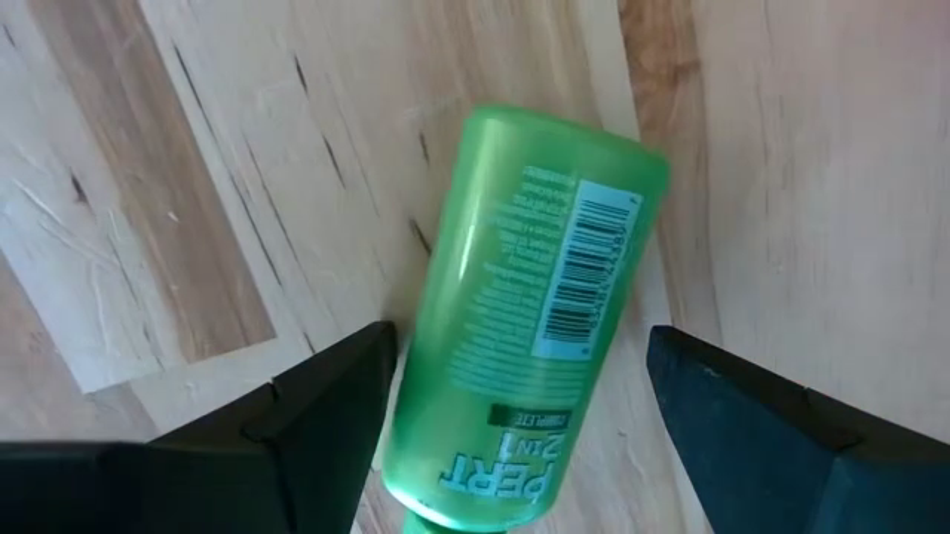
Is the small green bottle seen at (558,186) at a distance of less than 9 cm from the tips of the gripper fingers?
yep
